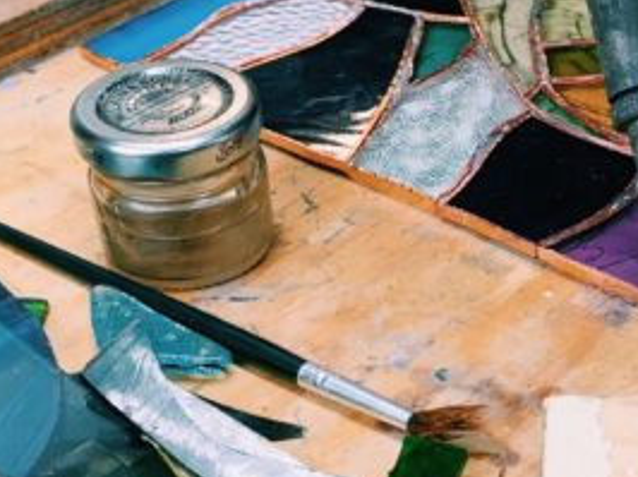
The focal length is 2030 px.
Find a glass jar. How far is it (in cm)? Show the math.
Pixel: (176, 171)
Endpoints: (140, 65), (214, 281)
Apparent size = sqrt((214 - 140)^2 + (281 - 65)^2) = 228 px
Actual size ≈ 6.4 cm
Depth = focal length * actual size / apparent size = 2030 * 6.4 / 228 = 57.0 cm
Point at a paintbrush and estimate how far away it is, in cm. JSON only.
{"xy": [224, 331], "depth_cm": 56.1}
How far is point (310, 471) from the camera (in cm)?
52.5
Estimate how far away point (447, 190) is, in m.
0.619
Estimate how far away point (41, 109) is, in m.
0.654
